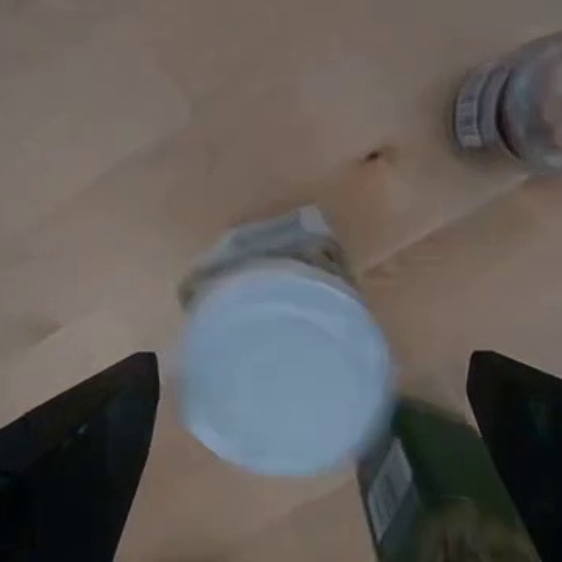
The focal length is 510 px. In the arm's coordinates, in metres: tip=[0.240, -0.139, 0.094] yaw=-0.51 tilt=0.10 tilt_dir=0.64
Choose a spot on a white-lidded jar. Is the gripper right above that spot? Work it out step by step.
White-lidded jar: pixel (281, 362)
Spot straight below the gripper: (315, 373)
Offset right in the image ≈ -0.007 m
Offset up in the image ≈ 0.005 m
Image right, in the arm's axes = (cos(yaw), sin(yaw)) = (cos(-0.51), sin(-0.51)) = (0.873, -0.488)
Image up, in the arm's axes = (-sin(yaw), cos(yaw)) = (0.488, 0.873)
Move = offset right * image right + offset up * image up = -0.007 * (0.873, -0.488) + 0.005 * (0.488, 0.873) = (-0.004, 0.008) m
Target = tip + move = (0.240, -0.139) + (-0.004, 0.008) = (0.236, -0.131) m
Length of the move = sqrt((-0.004)^2 + 0.008^2) = 0.009 m
Lined up (within 0.02 m)? 0.009 < 0.02, so yes
